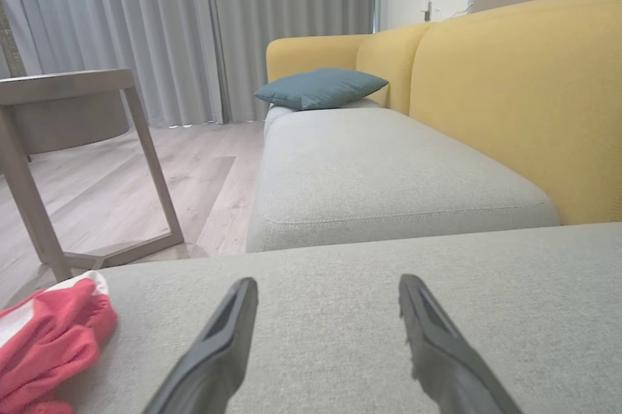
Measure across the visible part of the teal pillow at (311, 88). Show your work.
Physical size ~ 64.8 cm
Edge pixels: (254, 93), (387, 83)
Apparent size = sqrt((387 - 254)**2 + (93 - 83)**2) = 133 px
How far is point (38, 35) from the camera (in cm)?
302.8
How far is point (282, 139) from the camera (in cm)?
105.8
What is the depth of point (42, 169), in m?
2.313
